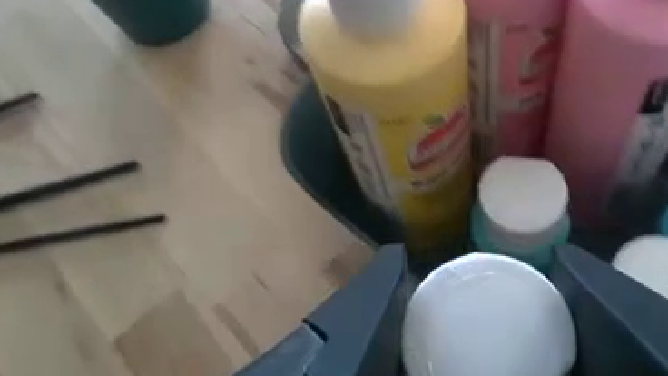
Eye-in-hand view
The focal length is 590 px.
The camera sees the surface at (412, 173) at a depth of 8.1 inches.
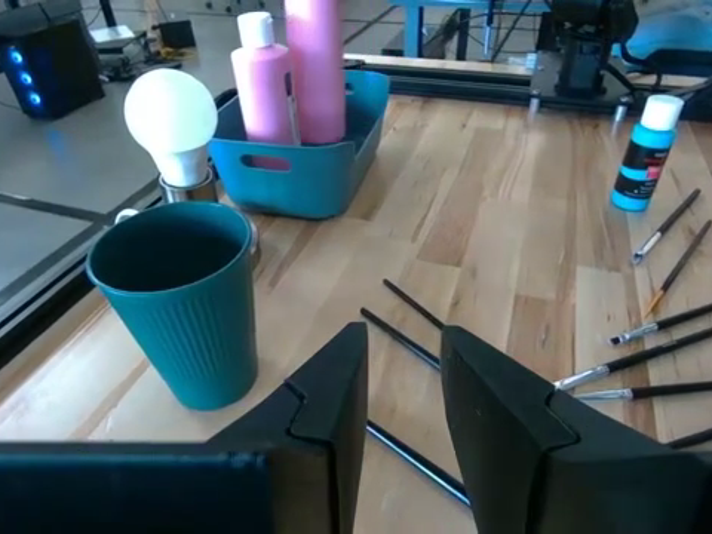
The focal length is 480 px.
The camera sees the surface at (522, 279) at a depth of 14.7 inches.
